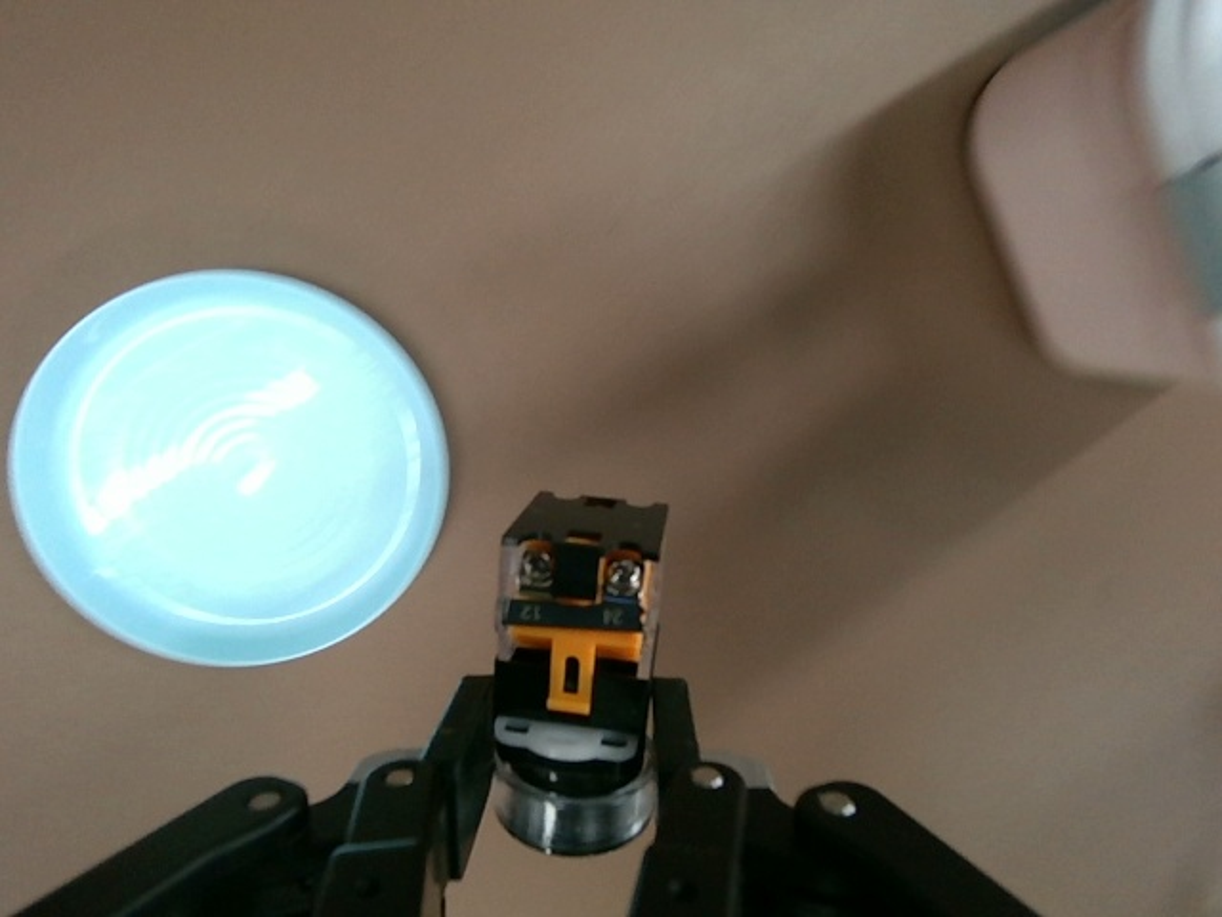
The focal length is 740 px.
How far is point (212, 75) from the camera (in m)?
0.333
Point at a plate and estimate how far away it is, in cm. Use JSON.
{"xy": [231, 467], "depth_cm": 35.2}
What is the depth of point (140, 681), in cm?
36.2
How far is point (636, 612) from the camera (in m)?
0.133
